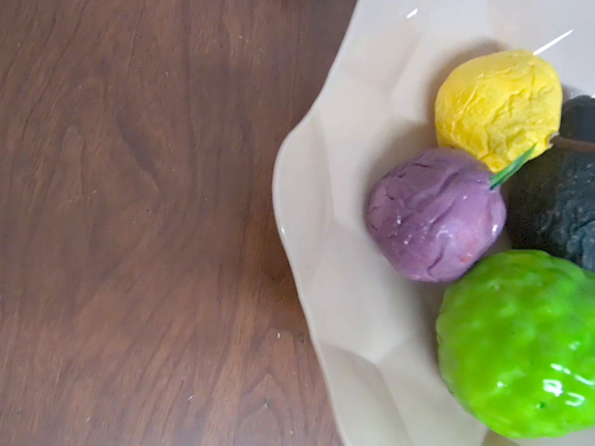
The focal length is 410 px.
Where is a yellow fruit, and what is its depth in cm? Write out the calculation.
Location: (500, 96)
Endpoints: (485, 56), (511, 162)
Span in the image = sqrt((511 - 485)^2 + (162 - 56)^2) = 109 px
Actual span ≈ 5.1 cm
Distance from the camera = focal length * actual span / span in the image = 410 * 5.1 / 109 = 19.2 cm
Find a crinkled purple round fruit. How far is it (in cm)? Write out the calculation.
Location: (436, 214)
Endpoints: (392, 170), (479, 257)
Span in the image = sqrt((479 - 392)^2 + (257 - 170)^2) = 123 px
Actual span ≈ 5.3 cm
Distance from the camera = focal length * actual span / span in the image = 410 * 5.3 / 123 = 17.7 cm
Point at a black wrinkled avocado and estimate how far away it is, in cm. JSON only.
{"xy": [577, 201], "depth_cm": 19.1}
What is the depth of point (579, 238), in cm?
19.0
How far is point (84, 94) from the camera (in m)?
0.200
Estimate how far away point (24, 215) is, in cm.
18.9
